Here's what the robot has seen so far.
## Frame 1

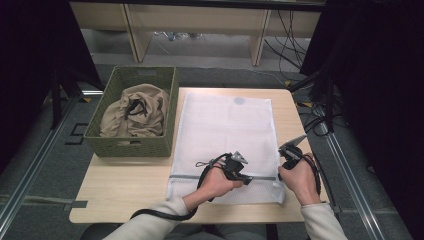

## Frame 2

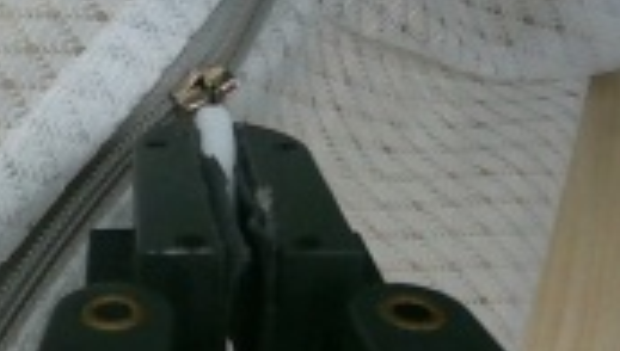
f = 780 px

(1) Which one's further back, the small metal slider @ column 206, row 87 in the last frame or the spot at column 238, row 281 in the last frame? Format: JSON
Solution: {"answer": "small metal slider @ column 206, row 87 in the last frame"}
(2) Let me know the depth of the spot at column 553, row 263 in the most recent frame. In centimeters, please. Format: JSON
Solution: {"answer_cm": 17.8}
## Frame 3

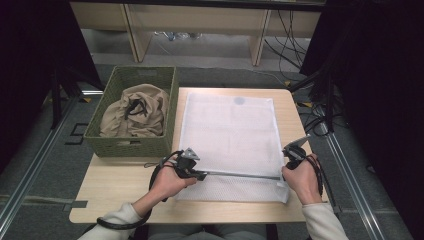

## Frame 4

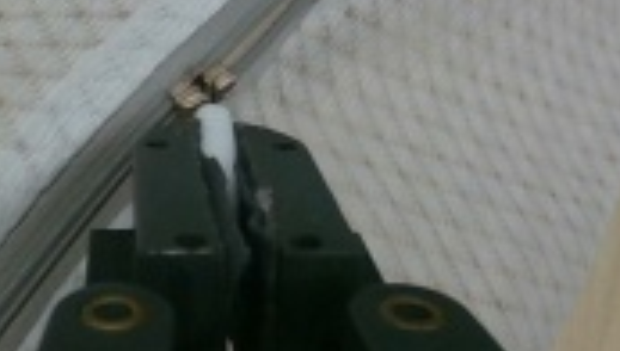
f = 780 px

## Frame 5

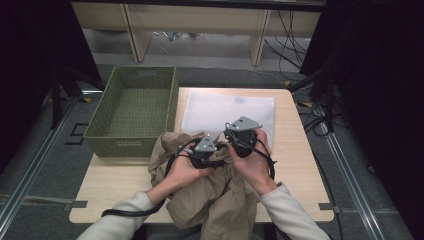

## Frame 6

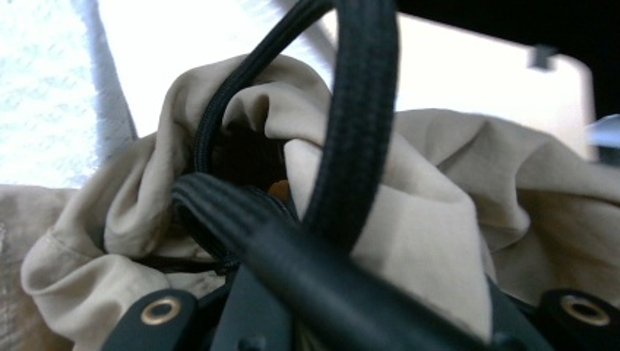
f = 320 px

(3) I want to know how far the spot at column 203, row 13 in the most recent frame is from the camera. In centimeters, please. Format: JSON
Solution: {"answer_cm": 36.0}
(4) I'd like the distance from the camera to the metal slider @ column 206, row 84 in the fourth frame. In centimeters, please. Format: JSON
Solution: {"answer_cm": 13.6}
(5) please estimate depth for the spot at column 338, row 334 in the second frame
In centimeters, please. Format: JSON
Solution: {"answer_cm": 7.5}
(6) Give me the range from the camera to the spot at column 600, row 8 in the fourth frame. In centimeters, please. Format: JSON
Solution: {"answer_cm": 20.7}
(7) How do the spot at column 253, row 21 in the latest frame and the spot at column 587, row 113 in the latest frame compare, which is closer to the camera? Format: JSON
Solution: {"answer": "spot at column 587, row 113 in the latest frame"}
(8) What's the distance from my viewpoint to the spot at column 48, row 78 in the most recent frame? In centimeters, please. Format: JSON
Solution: {"answer_cm": 28.0}
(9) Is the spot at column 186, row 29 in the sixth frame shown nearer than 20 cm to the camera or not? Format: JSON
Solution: {"answer": false}
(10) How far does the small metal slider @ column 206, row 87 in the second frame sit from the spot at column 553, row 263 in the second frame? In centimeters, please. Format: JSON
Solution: {"answer_cm": 8.6}
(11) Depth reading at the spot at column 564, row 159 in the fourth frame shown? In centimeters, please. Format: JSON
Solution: {"answer_cm": 18.7}
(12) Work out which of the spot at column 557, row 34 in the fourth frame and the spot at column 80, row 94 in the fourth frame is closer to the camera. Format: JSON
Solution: {"answer": "spot at column 80, row 94 in the fourth frame"}
